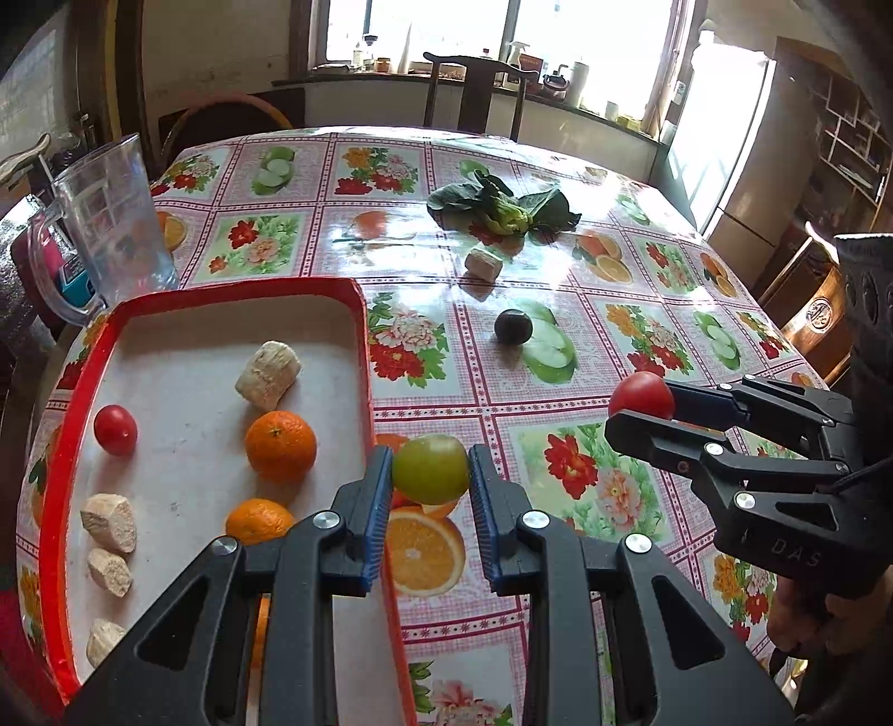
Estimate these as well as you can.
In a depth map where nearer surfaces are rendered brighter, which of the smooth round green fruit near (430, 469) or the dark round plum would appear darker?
the dark round plum

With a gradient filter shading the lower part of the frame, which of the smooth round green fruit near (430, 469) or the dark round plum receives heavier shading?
the smooth round green fruit

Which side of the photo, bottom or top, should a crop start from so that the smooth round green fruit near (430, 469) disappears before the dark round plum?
bottom

